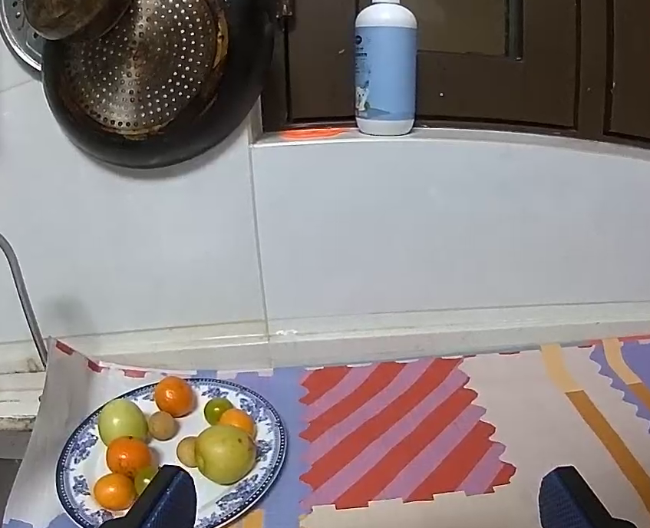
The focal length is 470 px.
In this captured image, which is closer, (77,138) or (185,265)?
(77,138)

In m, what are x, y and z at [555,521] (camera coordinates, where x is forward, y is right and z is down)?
(0.087, 0.053, 0.058)

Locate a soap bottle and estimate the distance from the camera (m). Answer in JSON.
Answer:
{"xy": [387, 52], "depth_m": 0.418}

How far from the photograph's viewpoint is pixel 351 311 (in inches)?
19.96

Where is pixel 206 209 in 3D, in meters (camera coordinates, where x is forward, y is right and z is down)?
(0.462, -0.119, -0.057)

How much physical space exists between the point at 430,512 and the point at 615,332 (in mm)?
359

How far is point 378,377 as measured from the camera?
0.489m

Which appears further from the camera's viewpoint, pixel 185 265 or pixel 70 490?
pixel 185 265

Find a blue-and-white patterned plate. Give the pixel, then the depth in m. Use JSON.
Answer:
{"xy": [262, 482], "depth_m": 0.345}

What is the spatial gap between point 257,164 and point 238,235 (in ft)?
0.244

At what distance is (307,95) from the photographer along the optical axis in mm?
493

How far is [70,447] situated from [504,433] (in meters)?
0.421

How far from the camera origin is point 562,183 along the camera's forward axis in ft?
1.503

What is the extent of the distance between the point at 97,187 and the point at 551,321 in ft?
1.721

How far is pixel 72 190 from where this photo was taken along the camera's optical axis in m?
0.446

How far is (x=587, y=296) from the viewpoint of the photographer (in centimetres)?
50.7

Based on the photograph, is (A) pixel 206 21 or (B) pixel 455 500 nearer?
(B) pixel 455 500

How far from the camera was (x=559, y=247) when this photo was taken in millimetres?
485

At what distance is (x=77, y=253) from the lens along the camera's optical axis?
1.544 ft
